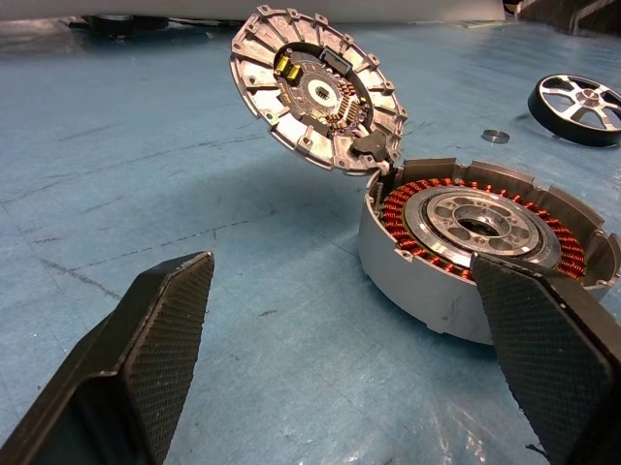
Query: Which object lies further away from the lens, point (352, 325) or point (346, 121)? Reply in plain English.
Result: Of point (352, 325) and point (346, 121), the camera is farther from point (346, 121).
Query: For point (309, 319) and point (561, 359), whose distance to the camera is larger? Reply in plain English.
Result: Of point (309, 319) and point (561, 359), the one sitting further away is point (309, 319).
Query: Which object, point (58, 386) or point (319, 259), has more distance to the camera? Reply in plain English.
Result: As for point (58, 386) and point (319, 259), the farther away is point (319, 259).
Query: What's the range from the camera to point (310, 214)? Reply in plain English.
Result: From where the picture was taken, point (310, 214) is about 19.5 cm away.
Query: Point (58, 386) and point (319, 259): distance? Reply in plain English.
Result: The distance from point (58, 386) to point (319, 259) is 12.0 cm.
